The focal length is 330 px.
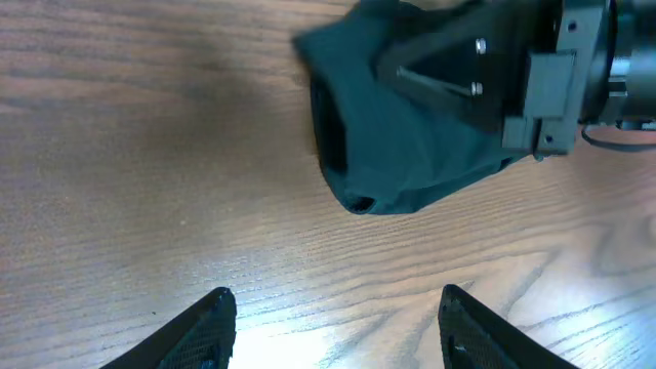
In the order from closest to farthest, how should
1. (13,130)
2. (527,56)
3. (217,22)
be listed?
(527,56)
(13,130)
(217,22)

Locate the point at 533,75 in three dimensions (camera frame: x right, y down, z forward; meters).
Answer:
(0.087, -0.047, 0.142)

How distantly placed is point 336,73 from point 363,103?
1.17 inches

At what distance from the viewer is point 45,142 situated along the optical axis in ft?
0.638

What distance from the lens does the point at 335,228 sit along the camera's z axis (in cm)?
24.9

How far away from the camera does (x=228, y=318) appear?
0.297 ft

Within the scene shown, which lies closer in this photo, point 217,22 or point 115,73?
point 115,73

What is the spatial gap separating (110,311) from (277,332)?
101 millimetres

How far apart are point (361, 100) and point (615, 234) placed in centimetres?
33.5

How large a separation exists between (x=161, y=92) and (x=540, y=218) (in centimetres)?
34.9

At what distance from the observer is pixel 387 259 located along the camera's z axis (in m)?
0.261

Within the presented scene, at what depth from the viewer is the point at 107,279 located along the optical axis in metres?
0.195

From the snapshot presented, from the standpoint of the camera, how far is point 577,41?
129 millimetres

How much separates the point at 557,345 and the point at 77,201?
40.3 cm

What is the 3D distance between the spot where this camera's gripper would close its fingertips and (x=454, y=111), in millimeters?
140

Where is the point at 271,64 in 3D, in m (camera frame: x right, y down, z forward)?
(-0.045, -0.092, 0.251)

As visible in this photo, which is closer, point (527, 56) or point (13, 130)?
point (527, 56)

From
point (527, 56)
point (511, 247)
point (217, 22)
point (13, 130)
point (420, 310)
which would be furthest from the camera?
point (511, 247)

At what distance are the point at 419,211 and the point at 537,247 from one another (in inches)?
5.36

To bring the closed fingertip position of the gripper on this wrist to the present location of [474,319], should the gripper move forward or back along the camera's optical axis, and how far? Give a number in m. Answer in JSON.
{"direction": "back", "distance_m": 0.023}

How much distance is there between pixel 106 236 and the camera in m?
0.198

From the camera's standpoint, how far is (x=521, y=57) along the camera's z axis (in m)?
0.156

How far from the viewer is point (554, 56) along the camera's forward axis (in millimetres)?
136

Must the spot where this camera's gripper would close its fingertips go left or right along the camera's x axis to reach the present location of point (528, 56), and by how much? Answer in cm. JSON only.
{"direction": "right", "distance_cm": 8.8}

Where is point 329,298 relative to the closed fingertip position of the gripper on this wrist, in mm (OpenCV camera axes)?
(0, 48, 145)

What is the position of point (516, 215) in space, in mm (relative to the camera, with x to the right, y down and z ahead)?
(175, 29, 313)
